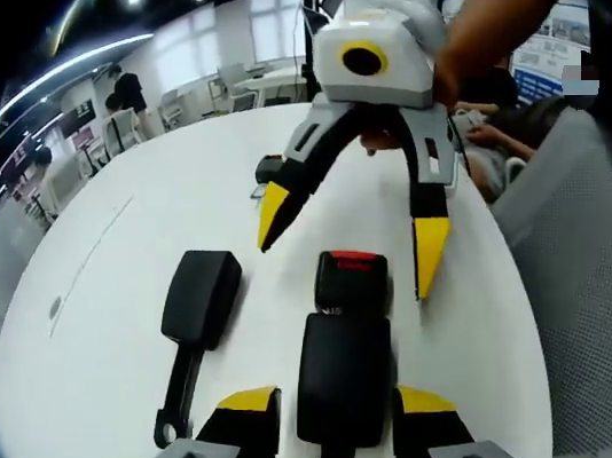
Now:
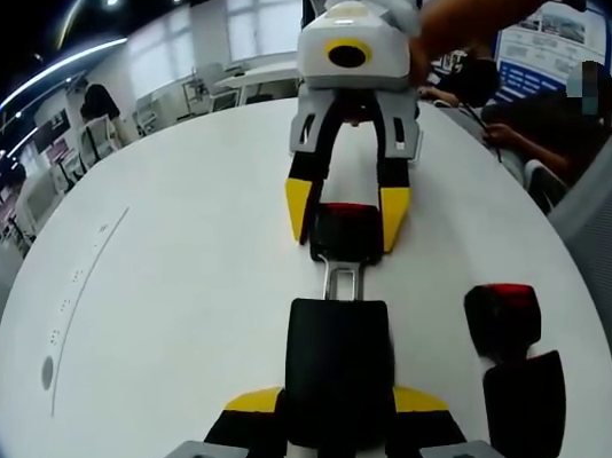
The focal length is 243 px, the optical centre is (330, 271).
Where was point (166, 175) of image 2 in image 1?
[164, 170]
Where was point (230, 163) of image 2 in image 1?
[209, 163]
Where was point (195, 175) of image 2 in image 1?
[182, 172]
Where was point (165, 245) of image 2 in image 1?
[148, 220]
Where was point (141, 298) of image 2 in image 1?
[125, 253]
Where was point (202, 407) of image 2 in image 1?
[135, 315]
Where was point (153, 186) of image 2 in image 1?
[153, 178]
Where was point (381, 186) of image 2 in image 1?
moved
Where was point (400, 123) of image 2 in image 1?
moved
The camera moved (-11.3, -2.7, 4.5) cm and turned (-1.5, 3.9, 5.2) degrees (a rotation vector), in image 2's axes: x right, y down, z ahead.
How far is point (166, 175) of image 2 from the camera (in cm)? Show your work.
In image 1: (164, 170)
Lens distortion: too large to triangulate
Estimated depth ~ 28.9 cm
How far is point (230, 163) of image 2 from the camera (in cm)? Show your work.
In image 1: (209, 163)
Lens distortion: too large to triangulate
Estimated depth ~ 28.2 cm
